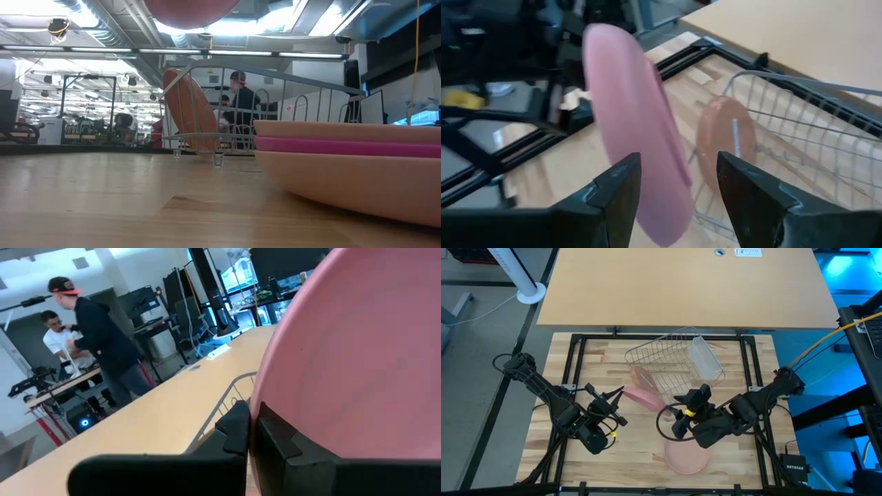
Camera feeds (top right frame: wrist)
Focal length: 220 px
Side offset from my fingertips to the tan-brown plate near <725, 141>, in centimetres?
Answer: 9.8 cm to the right to line up with the tan-brown plate near <725, 141>.
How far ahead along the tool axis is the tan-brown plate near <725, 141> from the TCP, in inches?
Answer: Estimated 9.7 in.
